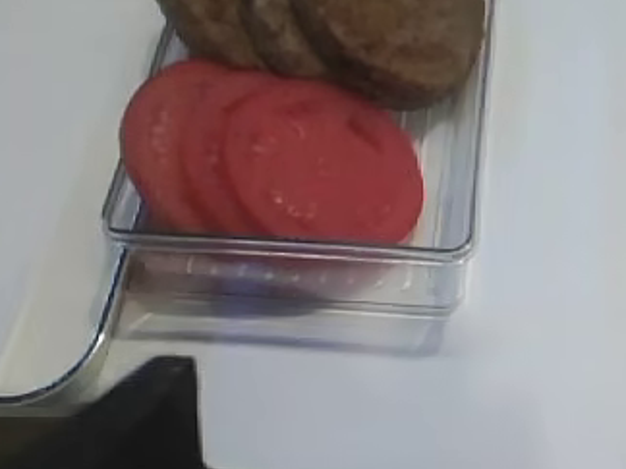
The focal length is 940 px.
<question>Before grasping the red slice @ 321,166, does the gripper need to go left?</question>
<answer>Yes</answer>
<question>I need to point straight at the brown patty @ 271,22. How much left/right, how much up/down? Round it.</question>
<answer>Approximately 6 cm to the left and 1 cm up.</answer>
<question>Along the viewing direction, how far away is the red slice @ 321,166? Round it.</question>
<answer>Depth: 37 cm.</answer>
